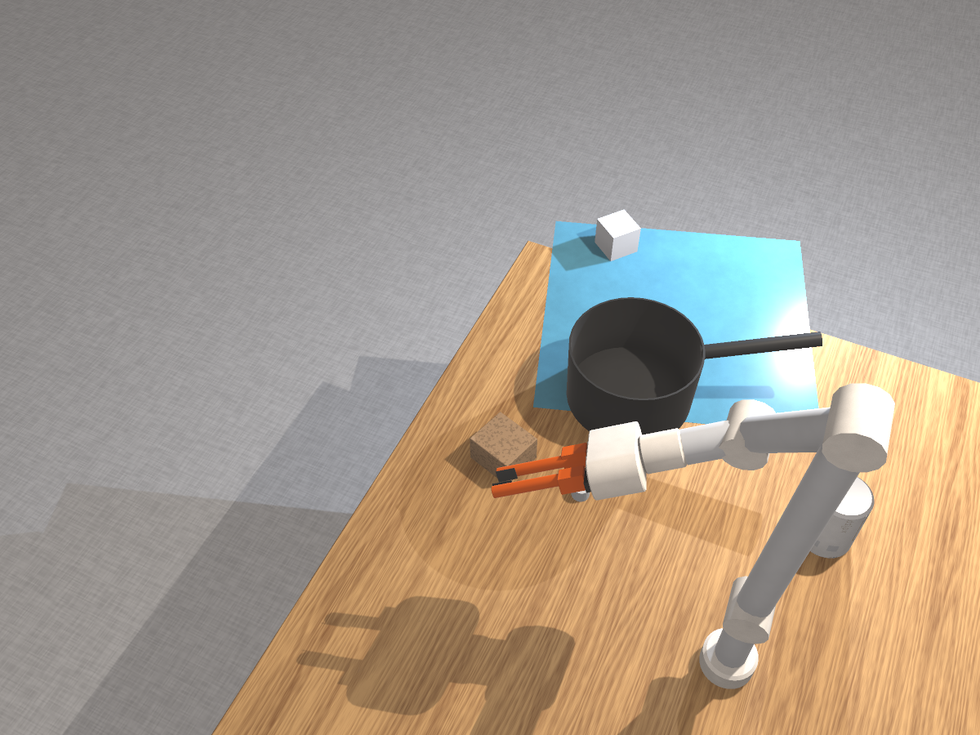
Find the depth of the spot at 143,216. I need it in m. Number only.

2.93

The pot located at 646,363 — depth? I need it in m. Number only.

1.56

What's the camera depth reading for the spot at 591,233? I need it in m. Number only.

1.76

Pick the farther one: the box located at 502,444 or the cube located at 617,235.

cube

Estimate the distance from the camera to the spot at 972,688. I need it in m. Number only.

1.22

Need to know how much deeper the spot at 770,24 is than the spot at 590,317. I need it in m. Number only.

2.10

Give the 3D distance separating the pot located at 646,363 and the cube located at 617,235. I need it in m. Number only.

0.25

